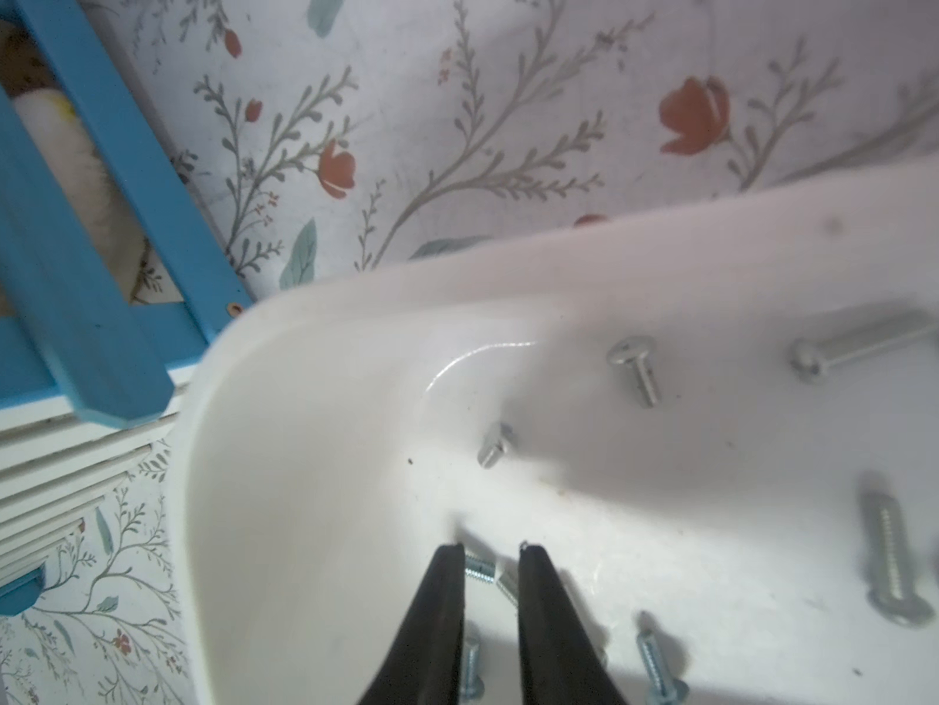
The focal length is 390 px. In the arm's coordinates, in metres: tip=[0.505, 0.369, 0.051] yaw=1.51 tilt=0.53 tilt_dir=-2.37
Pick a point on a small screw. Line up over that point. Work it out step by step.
Small screw: pixel (479, 572)
Spot straight below the gripper: (524, 518)
Error right in the picture ≈ -0.014 m
Error up in the picture ≈ -0.019 m
Picture right, in the arm's axes = (cos(yaw), sin(yaw)) = (cos(1.51), sin(1.51)) = (0.061, 0.998)
Picture up, in the arm's axes = (-sin(yaw), cos(yaw)) = (-0.998, 0.061)
Move = error right × picture right + error up × picture up = -0.014 × (0.061, 0.998) + (-0.019) × (-0.998, 0.061) = (0.018, -0.015) m
Target = tip + move = (0.505, 0.369) + (0.018, -0.015) = (0.523, 0.354) m
Length of the move = √(0.018² + (-0.015)²) = 0.023 m
Lined up to begin with (within 0.02 m)? 0.023 ≥ 0.02, so no
